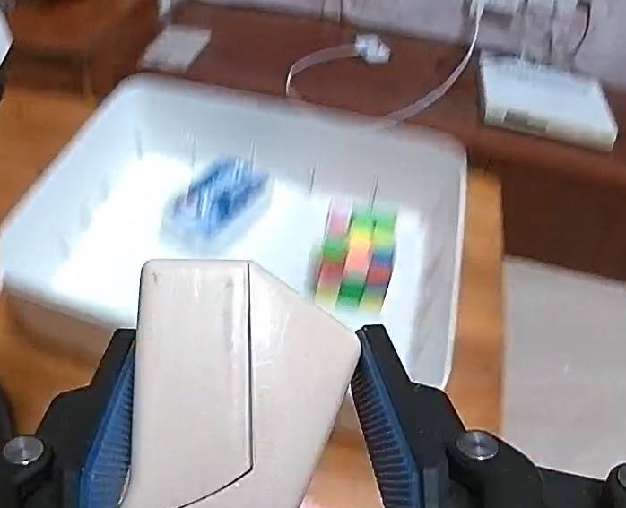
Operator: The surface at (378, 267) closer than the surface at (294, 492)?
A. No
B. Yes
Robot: A
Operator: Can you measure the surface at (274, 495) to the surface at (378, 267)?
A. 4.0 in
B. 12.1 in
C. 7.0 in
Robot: B
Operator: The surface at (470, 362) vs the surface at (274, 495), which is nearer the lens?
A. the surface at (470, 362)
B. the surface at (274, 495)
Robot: B
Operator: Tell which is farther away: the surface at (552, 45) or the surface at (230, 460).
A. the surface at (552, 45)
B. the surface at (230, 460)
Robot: A
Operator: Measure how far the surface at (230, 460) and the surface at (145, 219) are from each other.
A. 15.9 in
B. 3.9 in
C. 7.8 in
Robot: A
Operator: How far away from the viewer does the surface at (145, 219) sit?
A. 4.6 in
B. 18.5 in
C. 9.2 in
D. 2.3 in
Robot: B
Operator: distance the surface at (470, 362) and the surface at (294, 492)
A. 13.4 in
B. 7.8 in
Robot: A
